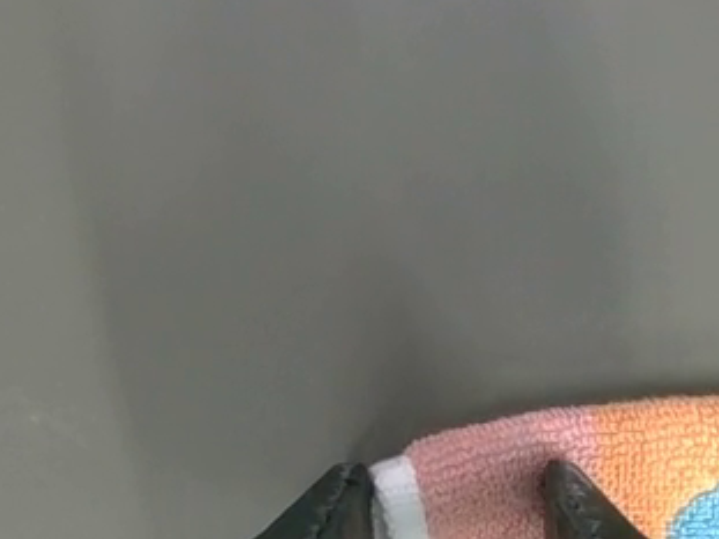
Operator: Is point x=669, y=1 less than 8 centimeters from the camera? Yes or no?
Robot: No.
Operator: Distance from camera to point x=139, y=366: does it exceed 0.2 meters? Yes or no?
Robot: No.
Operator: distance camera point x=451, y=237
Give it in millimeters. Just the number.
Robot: 147
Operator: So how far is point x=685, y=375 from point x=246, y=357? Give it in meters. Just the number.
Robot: 0.074
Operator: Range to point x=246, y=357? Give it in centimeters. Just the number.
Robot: 14.8
